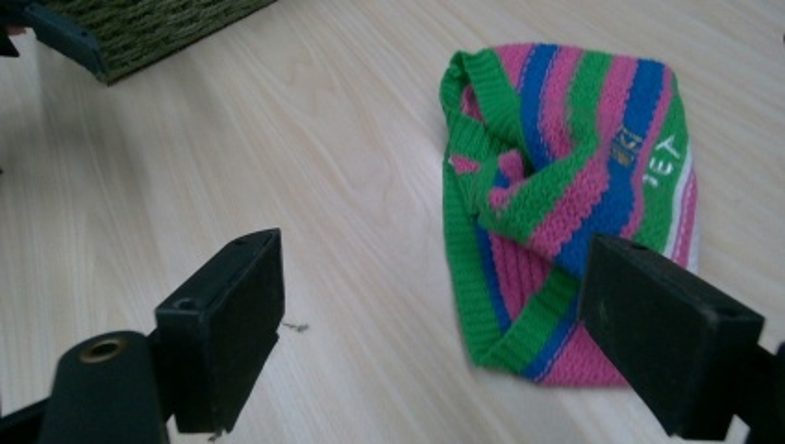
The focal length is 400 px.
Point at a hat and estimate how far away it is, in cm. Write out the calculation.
Location: (574, 185)
Opposite edges: (443, 218), (694, 211)
Apparent size = √((694 - 443)² + (218 - 211)²) = 251 px
Actual size ≈ 12.2 cm
Distance = focal length × actual size / apparent size = 400 × 12.2 / 251 = 19.4 cm
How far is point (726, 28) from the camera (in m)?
0.257
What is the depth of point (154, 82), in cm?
33.2
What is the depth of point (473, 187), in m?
0.215
